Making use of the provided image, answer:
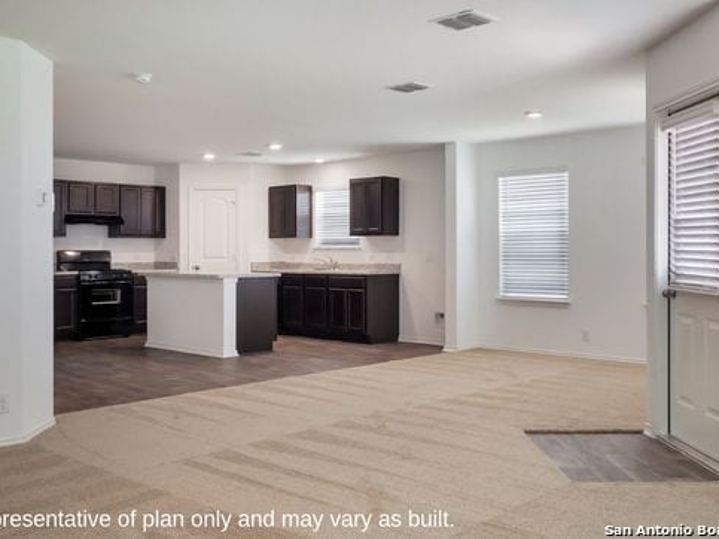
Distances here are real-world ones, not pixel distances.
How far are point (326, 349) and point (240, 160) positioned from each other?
337 cm

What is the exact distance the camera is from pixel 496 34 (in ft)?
15.5

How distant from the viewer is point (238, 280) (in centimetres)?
869

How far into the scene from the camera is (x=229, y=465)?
4167 mm

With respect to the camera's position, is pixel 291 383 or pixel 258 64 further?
pixel 291 383

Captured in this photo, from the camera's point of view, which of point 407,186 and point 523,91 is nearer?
point 523,91

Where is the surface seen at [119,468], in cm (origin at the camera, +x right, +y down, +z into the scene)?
(-135, 112, 412)

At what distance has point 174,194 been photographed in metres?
11.2

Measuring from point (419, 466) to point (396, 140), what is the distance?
221 inches

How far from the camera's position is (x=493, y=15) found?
4348 mm

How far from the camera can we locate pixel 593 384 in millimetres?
6695

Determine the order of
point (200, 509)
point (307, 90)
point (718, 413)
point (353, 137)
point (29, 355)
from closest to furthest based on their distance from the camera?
point (200, 509)
point (718, 413)
point (29, 355)
point (307, 90)
point (353, 137)

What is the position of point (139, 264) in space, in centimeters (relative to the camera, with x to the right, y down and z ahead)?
(-339, -8, 1127)

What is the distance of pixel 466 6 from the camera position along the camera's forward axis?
4.21m

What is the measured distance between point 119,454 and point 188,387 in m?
2.22

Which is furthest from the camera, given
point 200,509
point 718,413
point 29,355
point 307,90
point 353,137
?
point 353,137

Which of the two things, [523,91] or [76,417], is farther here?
[523,91]

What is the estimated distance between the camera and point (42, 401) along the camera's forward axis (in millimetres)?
5044

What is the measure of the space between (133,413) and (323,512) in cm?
267

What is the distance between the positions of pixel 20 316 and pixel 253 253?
677cm

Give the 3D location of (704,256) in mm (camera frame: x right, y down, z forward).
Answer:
(2063, -76, 4344)

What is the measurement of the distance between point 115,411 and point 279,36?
3.06m

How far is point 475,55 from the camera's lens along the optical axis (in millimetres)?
5219
